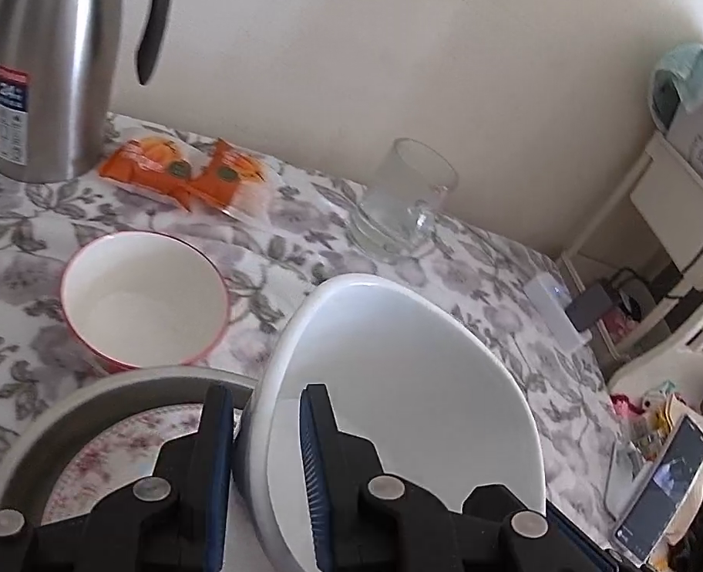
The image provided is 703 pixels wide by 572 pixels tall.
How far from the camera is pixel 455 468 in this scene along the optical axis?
0.545ft

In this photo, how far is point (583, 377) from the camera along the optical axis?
57.8 cm

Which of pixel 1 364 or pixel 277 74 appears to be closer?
pixel 1 364

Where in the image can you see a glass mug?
[405, 202]

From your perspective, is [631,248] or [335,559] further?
[631,248]

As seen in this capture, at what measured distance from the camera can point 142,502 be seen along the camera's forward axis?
0.228ft

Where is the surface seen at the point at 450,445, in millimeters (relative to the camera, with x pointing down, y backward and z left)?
(59, -167, -38)

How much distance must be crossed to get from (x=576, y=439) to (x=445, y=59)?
478 millimetres

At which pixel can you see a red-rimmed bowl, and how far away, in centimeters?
(146, 299), 34.4 centimeters

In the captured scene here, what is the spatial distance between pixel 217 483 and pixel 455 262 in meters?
0.542

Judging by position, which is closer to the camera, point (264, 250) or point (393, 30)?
point (264, 250)

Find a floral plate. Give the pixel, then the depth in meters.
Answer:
(124, 445), 0.227 meters

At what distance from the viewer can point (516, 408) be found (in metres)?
0.161

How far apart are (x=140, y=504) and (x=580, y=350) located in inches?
25.77

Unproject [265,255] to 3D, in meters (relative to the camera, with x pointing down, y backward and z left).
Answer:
(-0.029, -0.443, 0.081)

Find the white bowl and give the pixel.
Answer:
(405, 403)

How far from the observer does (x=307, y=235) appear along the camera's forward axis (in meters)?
0.493

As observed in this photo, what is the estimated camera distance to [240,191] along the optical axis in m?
0.434

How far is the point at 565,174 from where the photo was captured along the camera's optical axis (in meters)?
0.692

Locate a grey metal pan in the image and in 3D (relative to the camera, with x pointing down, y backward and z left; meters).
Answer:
(78, 411), at (0.068, -0.215, 0.142)

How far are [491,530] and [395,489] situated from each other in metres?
0.021

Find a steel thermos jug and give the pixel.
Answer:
(58, 40)

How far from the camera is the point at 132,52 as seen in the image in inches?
18.13
